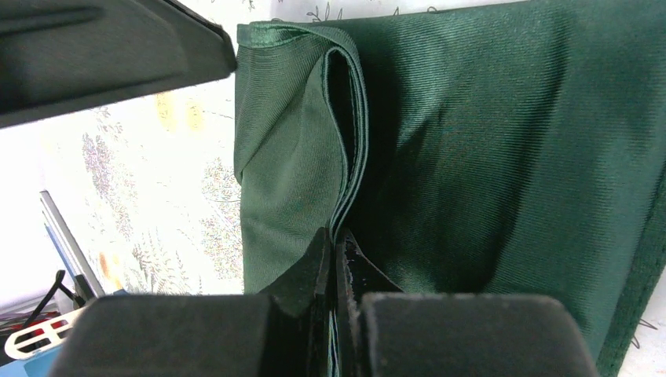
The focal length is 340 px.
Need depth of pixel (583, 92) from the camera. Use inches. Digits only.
3.4
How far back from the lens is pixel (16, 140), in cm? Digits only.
54.7
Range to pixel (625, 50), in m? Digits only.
0.079
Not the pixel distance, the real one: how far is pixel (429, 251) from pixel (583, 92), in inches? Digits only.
2.6
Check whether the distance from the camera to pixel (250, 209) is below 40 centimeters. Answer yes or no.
yes
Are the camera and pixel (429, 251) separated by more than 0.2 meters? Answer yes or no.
no
